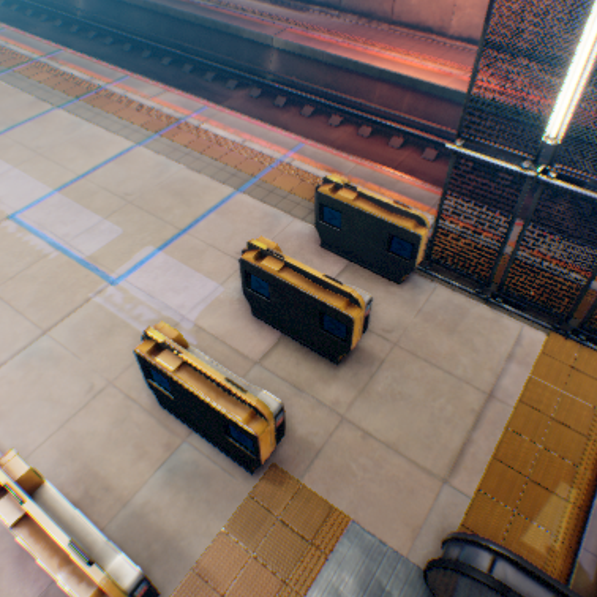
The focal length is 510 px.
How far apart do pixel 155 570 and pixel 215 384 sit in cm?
212

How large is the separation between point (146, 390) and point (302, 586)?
327 centimetres

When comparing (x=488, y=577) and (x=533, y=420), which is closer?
(x=488, y=577)

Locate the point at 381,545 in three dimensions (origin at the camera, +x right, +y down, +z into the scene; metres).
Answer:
(0.95, 2.80, 5.96)

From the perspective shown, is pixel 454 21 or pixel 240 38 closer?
pixel 454 21

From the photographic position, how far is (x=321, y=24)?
1655 cm

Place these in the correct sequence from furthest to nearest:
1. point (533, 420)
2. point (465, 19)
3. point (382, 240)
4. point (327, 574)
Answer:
1. point (465, 19)
2. point (382, 240)
3. point (533, 420)
4. point (327, 574)

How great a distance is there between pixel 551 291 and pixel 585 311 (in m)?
0.56

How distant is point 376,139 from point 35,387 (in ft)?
35.0

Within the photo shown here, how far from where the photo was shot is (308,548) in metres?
5.93

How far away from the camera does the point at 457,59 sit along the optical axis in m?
14.7

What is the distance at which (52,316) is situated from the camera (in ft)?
26.9

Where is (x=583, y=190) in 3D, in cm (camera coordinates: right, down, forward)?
(363, -139, 632)

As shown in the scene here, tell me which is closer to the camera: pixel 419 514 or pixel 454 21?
pixel 419 514

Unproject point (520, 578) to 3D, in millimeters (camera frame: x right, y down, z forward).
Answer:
(1969, 2465, 4634)

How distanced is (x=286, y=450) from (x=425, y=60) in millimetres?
12678

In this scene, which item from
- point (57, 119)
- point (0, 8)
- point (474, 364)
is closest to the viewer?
point (474, 364)

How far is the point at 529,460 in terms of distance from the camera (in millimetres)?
6612

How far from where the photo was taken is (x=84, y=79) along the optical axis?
13810 mm

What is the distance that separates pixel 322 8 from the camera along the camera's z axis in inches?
674

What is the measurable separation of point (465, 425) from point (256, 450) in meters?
2.93

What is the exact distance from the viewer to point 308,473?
6.52m

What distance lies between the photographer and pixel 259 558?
5885 mm
